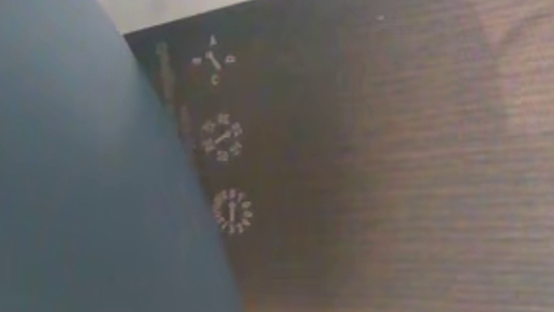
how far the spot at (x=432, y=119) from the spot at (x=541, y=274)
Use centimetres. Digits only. 3.2
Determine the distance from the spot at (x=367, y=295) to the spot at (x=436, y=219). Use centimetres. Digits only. 2.2
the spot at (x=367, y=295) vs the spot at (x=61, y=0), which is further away spot at (x=367, y=295)
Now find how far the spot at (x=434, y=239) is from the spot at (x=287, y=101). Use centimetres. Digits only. 3.8
